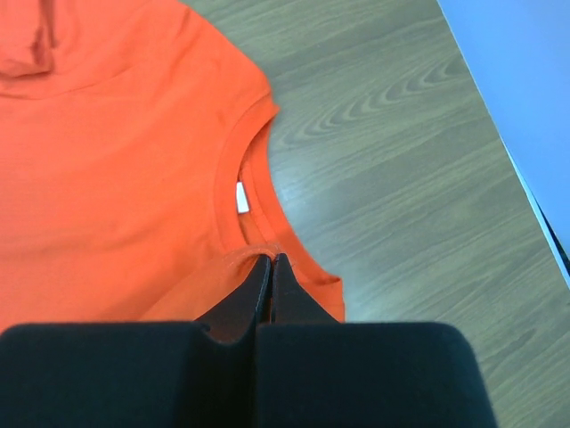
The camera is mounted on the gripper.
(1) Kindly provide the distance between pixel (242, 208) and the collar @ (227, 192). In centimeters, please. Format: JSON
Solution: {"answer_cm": 2}
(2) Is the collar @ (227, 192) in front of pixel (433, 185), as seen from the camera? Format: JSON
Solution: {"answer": true}
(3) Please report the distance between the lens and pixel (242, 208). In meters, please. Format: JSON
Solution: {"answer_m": 0.31}
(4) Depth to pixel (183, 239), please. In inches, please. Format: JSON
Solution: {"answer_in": 12}
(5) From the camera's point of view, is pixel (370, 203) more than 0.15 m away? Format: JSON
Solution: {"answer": true}
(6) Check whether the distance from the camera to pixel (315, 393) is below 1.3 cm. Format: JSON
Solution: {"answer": false}
